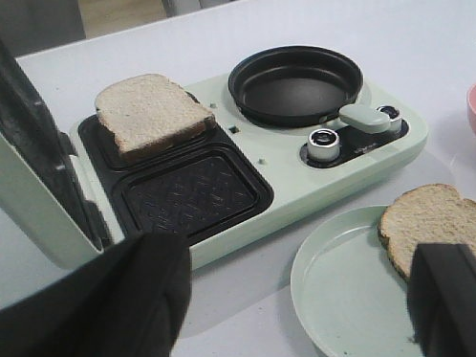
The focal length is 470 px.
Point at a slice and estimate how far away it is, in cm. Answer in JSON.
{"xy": [149, 114], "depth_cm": 53.4}
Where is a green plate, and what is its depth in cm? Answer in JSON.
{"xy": [347, 288], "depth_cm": 43.4}
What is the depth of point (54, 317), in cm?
7.4
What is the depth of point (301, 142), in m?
0.512
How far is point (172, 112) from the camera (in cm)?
53.7
